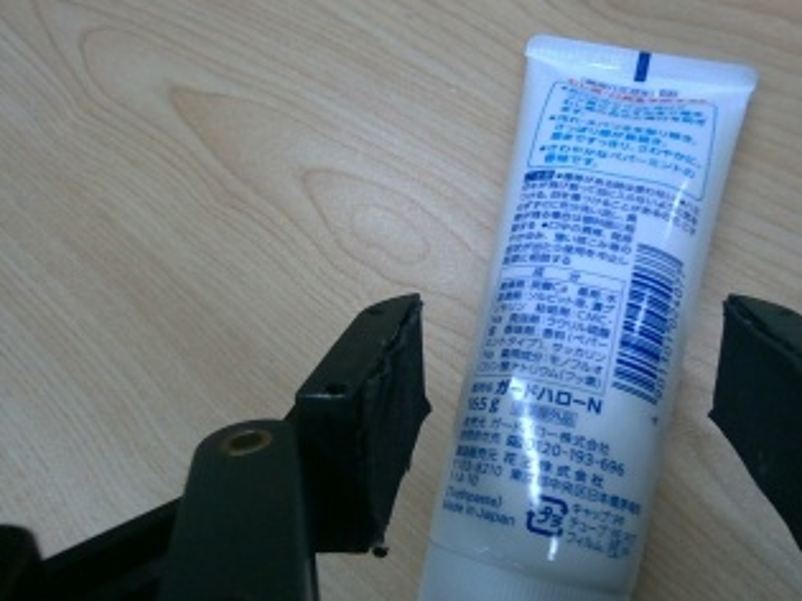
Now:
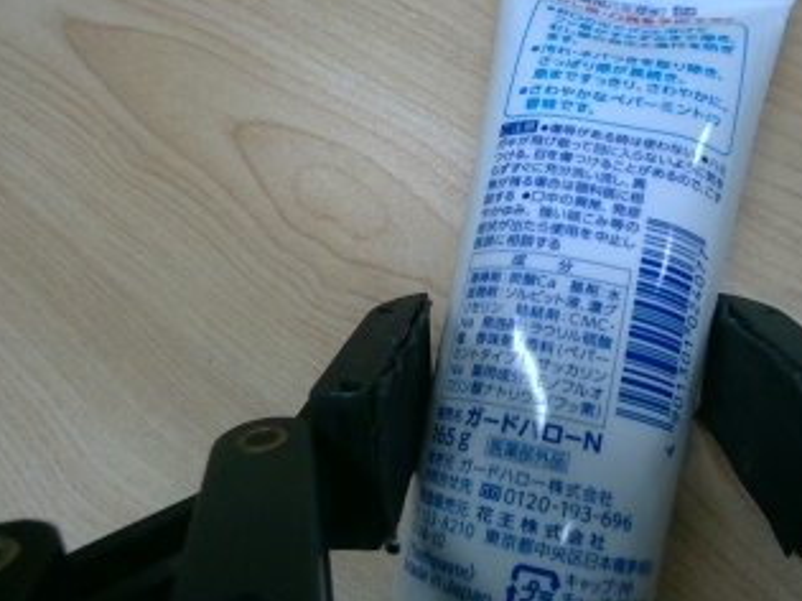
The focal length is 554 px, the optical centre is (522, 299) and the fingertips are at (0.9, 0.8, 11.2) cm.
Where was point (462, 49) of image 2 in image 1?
[491, 118]
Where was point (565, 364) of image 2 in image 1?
[574, 348]
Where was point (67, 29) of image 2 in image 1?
[172, 95]
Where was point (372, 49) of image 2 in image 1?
[419, 116]
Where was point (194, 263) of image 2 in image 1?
[264, 280]
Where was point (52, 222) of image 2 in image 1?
[147, 245]
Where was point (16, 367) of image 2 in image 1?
[107, 364]
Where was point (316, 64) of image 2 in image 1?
[373, 126]
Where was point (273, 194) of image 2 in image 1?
[332, 226]
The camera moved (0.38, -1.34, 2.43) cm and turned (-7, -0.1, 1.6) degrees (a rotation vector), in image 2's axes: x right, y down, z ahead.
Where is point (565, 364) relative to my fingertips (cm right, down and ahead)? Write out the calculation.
Same point in image 1: (574, 348)
Lens distortion: small
With the camera's turn undone = (574, 348) rotated by (7, 0.1, -1.6) degrees = (575, 279)
Parallax in y = 279 - 364 = -85 px
Pixels from centre = 279 - 299 = -20 px
Depth = (focal length * move down - pixels from centre * move ahead) / parallax = (554 * (-1.34) - (-20) * 2.43) / (-85) = (-742.36 - (-48.6)) / (-85) = -693.76 / (-85) = 8.2 cm
Right of the camera = (x - centre x) * depth / focal length = (565 - 522) * 8.2 / 554 = 0.6 cm
Down from the camera = (y - centre y) * depth / focal length = (364 - 299) * 8.2 / 554 = 1.0 cm
Offset = (right, down, depth) - fingertips = (0.6, 1.0, 8.2) - (0.9, 0.8, 11.2) = (-0.3, 0.2, -3.0) cm
Between the fingers? maybe
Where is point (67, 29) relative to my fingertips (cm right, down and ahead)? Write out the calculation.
Same point in image 1: (172, 95)
Lens distortion: small
With the camera's turn undone = (172, 95) rotated by (7, 0.1, -1.6) degrees = (148, 25)
Parallax in x = 148 - 67 = 81 px
Pixels from centre = 148 - 522 = -374 px
Depth = (focal length * move right - pixels from centre * move ahead) / parallax = (554 * 0.38 - (-374) * 2.43) / 81 = (210.52 - (-908.82)) / 81 = 1119.34 / 81 = 13.8 cm
Right of the camera = (x - centre x) * depth / focal length = (67 - 522) * 13.8 / 554 = -11.3 cm
Down from the camera = (y - centre y) * depth / focal length = (29 - 299) * 13.8 / 554 = -6.7 cm
Offset = (right, down, depth) - fingertips = (-11.3, -6.7, 13.8) - (0.9, 0.8, 11.2) = (-12.2, -7.5, 2.6) cm
Between the fingers? no
